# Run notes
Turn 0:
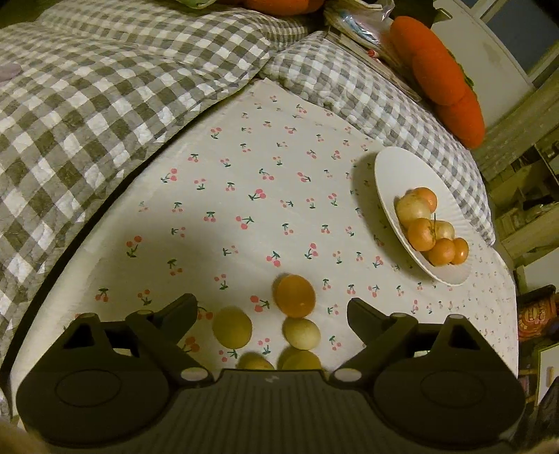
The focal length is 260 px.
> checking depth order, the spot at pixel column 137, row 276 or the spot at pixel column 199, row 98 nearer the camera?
The spot at pixel column 137, row 276.
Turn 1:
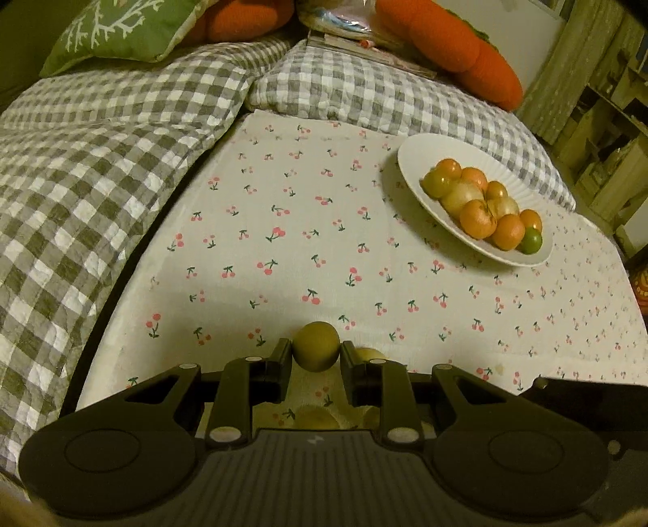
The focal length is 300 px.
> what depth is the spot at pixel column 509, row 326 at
9.7 inches.
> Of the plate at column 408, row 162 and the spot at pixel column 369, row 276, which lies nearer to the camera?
The spot at pixel column 369, row 276.
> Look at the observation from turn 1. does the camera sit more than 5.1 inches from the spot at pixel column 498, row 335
Yep.
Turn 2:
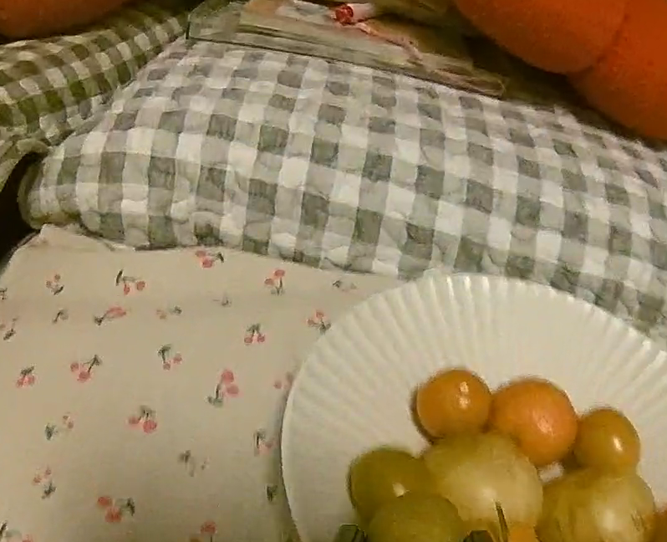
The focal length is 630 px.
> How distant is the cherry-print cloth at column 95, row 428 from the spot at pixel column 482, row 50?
16.5 inches.
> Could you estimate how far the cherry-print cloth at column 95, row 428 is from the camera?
10.3 inches.
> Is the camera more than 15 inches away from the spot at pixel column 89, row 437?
Nope.
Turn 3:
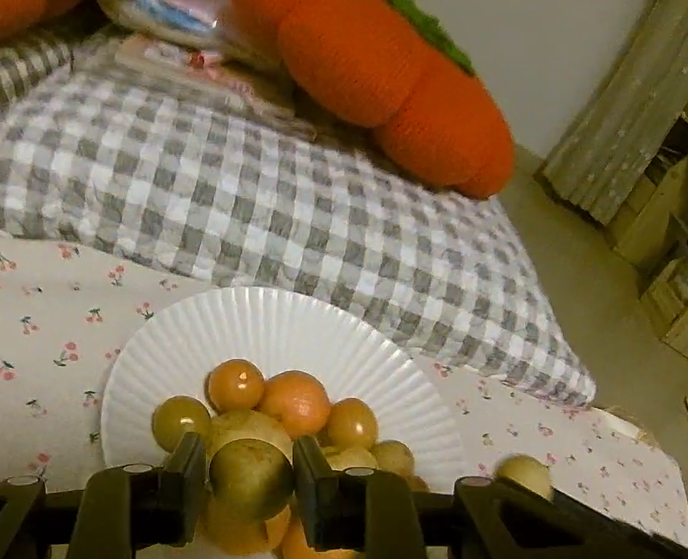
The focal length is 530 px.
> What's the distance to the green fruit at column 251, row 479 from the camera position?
5.4 inches.
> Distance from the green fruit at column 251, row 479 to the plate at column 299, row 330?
8.0 inches.
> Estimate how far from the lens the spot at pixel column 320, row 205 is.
16.1 inches.
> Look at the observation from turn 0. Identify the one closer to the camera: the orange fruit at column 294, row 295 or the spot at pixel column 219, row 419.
The spot at pixel column 219, row 419.
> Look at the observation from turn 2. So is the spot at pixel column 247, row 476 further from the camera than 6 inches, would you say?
Yep.
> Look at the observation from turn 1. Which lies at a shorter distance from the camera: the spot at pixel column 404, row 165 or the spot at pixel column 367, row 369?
The spot at pixel column 367, row 369.
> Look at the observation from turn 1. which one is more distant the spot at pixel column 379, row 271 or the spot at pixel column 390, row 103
The spot at pixel column 390, row 103.
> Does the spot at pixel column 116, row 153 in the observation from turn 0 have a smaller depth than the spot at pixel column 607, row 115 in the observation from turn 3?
Yep.
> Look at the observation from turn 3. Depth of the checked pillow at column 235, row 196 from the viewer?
14.9 inches.
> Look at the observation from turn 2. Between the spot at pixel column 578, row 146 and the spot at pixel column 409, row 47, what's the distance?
6.1 inches.
